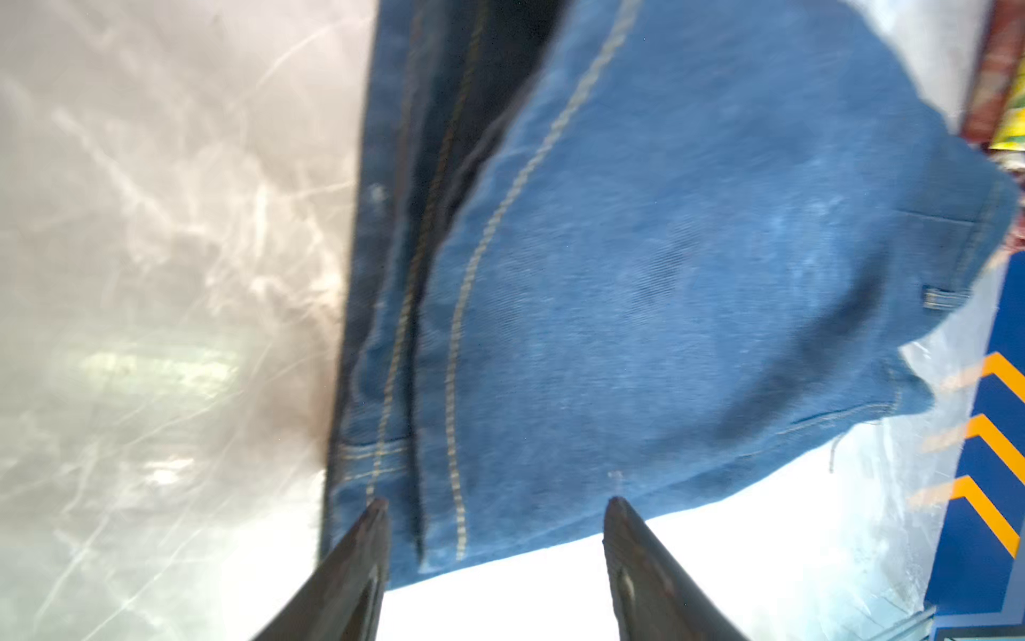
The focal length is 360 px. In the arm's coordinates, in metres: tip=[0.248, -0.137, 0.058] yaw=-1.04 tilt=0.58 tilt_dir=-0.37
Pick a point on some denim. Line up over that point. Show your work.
Denim: pixel (653, 312)
Where the gripper would land: (444, 450)
Error right in the picture: about 0.076 m
Error up in the picture: about 0.046 m
Picture right, in the arm's axes = (cos(yaw), sin(yaw)) = (cos(-1.04), sin(-1.04)) = (0.506, -0.862)
Picture up, in the arm's axes = (-sin(yaw), cos(yaw)) = (0.862, 0.506)
Move = error right * picture right + error up * picture up = 0.076 * (0.506, -0.862) + 0.046 * (0.862, 0.506) = (0.078, -0.042) m
Target = tip + move = (0.248, -0.137) + (0.078, -0.042) = (0.326, -0.179) m
Length of the move = sqrt(0.078^2 + (-0.042)^2) = 0.089 m
Lined up already (within 0.02 m)? 0.089 >= 0.02, so no
